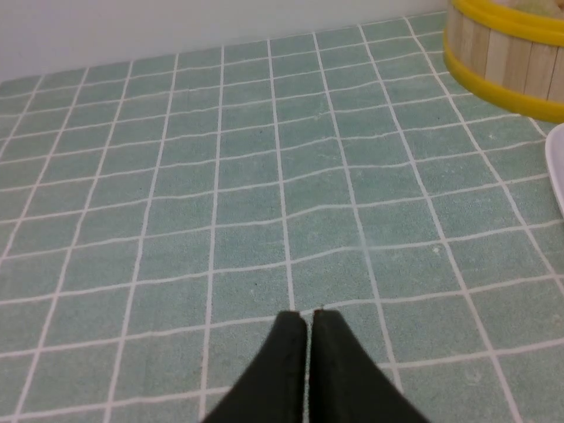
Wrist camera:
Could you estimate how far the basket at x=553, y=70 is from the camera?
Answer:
Around 0.365 metres.
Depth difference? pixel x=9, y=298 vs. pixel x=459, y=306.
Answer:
Around 0.052 metres.
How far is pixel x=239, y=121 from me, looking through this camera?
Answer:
Around 0.448 metres.
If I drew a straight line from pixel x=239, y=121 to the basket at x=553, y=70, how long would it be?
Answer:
Around 0.239 metres.
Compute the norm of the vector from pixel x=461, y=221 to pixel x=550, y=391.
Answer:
Around 0.115 metres.
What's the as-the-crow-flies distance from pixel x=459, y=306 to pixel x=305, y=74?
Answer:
Around 0.288 metres.
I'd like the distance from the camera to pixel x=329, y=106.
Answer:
Around 0.445 metres.
